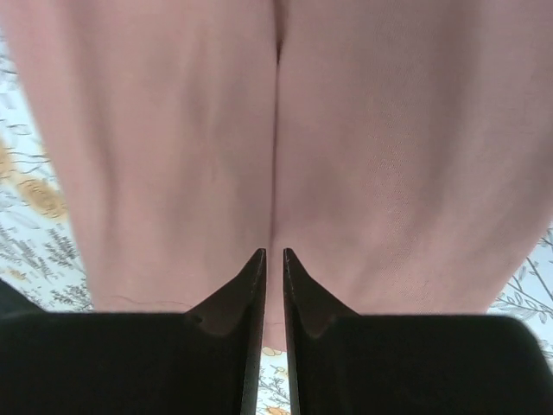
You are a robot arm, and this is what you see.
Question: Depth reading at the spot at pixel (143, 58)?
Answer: approx. 0.136 meters

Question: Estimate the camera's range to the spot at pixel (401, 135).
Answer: approx. 0.131 meters

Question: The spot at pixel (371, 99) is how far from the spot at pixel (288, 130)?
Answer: approx. 0.034 meters

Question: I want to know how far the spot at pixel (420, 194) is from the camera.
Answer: approx. 0.144 meters

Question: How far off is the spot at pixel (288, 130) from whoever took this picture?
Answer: approx. 0.139 meters

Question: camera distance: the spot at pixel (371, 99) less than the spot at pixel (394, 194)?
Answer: yes

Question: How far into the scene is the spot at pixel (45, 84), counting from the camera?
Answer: approx. 0.152 meters

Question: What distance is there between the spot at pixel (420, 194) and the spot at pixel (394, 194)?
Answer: approx. 0.011 meters

